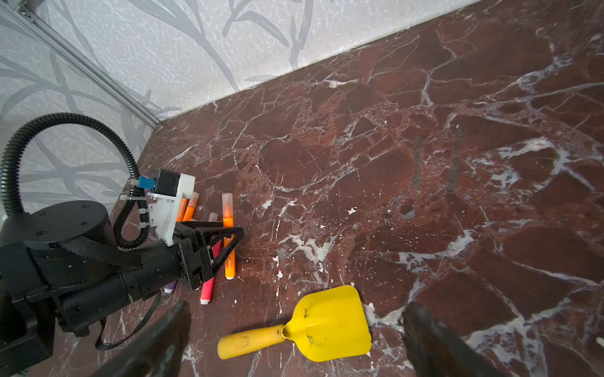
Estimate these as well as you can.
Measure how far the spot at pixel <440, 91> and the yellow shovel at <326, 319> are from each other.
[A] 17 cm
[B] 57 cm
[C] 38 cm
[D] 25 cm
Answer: C
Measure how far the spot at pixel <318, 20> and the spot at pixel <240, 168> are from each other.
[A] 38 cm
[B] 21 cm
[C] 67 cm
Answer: A
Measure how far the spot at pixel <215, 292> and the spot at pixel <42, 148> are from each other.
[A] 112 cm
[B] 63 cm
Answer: B
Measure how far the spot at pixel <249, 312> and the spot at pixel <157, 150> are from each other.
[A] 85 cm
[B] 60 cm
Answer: B
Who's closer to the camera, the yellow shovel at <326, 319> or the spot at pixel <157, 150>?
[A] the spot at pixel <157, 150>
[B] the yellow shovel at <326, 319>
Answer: B
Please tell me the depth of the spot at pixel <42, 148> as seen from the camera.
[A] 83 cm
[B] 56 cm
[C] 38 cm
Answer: B
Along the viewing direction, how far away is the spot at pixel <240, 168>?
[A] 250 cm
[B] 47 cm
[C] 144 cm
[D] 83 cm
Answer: B
